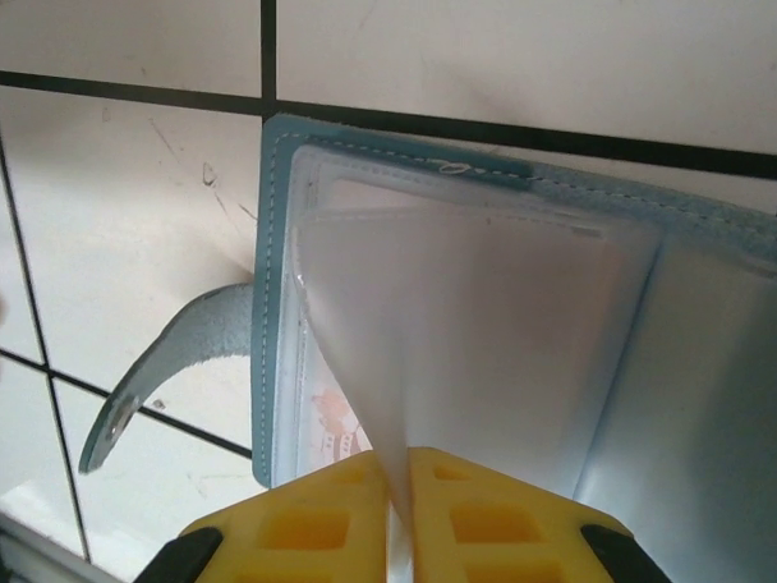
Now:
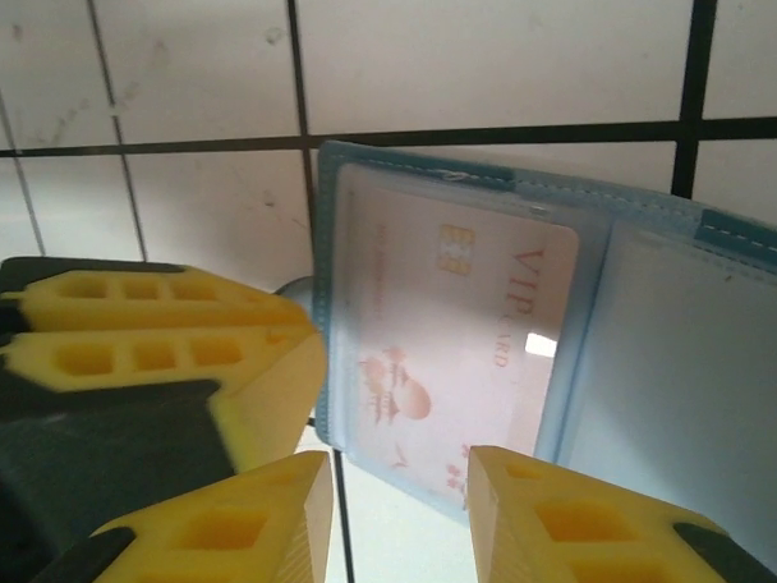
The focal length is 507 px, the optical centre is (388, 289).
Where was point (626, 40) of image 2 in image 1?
[751, 41]
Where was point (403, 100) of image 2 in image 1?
[420, 73]
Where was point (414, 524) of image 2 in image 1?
hidden
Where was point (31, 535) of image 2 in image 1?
out of view
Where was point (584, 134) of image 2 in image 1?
[665, 156]
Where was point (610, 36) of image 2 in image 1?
[728, 33]
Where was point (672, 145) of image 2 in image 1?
out of view
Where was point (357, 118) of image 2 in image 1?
[349, 87]
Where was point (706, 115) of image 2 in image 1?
out of view
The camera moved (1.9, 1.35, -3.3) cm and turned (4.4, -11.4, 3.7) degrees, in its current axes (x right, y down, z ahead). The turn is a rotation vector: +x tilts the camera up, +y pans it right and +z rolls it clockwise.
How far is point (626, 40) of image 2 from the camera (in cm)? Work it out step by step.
Match in image 1: (751, 41)
Lens distortion: small
Without the rotation = (751, 41) rotated by (-4.4, 11.4, -3.7) degrees = (892, 19)
Disparity in x = 892 - 626 = 266 px
Pixels from centre = 892 - 388 = 504 px
Depth = (focal length * move right - pixels from centre * move ahead) / disparity = (507 * 1.9 - 504 * (-3.3)) / 266 = (963.3 - (-1663.2)) / 266 = 2626.5 / 266 = 9.9 cm
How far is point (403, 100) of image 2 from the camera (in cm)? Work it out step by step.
Match in image 1: (420, 73)
Lens distortion: small
Without the rotation = (420, 73) rotated by (-4.4, 11.4, -3.7) degrees = (508, 107)
Disparity in x = 508 - 403 = 105 px
Pixels from centre = 508 - 388 = 120 px
Depth = (focal length * move right - pixels from centre * move ahead) / disparity = (507 * 1.9 - 120 * (-3.3)) / 105 = (963.3 - (-396)) / 105 = 1359.3 / 105 = 12.9 cm
